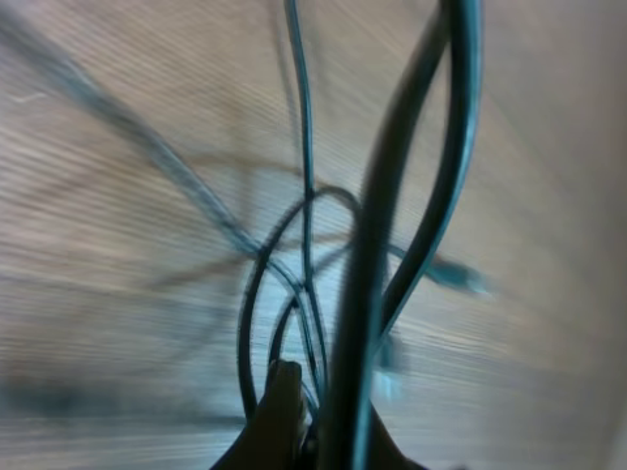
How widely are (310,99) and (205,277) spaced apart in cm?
8.4

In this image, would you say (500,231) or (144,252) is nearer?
(144,252)

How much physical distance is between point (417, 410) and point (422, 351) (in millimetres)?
43

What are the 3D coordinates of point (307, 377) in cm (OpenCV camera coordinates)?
(-0.3, 7.1, 21.1)

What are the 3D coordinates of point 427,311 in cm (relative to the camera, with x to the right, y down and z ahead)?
(7.1, 4.8, 26.2)

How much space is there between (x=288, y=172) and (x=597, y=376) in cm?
54.9

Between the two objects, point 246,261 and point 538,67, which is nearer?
point 246,261

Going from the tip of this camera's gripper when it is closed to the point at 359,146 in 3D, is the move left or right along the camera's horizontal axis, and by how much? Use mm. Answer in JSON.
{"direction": "right", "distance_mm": 21}

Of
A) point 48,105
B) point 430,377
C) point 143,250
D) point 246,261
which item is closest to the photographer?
point 48,105

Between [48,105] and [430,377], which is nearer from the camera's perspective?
[48,105]

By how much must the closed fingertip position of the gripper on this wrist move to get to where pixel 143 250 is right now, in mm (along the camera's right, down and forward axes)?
(-60, -29, 53)

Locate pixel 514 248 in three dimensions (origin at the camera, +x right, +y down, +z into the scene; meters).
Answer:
(0.151, 0.010, 0.316)

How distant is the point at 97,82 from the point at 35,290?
2.61 inches

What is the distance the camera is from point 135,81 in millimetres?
135

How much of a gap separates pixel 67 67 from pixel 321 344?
155 mm

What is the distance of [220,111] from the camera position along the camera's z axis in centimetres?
15.5

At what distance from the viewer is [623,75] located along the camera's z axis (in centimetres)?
38.0

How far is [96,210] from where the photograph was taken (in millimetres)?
136

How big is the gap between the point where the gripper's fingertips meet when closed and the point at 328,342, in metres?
0.121

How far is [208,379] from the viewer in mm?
175

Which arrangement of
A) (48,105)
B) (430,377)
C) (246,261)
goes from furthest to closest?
1. (430,377)
2. (246,261)
3. (48,105)

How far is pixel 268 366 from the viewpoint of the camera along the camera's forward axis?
0.193 m

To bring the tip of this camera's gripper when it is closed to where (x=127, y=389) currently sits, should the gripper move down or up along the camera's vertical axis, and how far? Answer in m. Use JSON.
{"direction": "down", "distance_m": 0.023}

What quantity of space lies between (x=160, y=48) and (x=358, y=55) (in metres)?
0.088

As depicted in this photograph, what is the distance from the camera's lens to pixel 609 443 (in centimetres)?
64.3

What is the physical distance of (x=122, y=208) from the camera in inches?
5.54

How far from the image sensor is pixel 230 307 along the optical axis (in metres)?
0.175
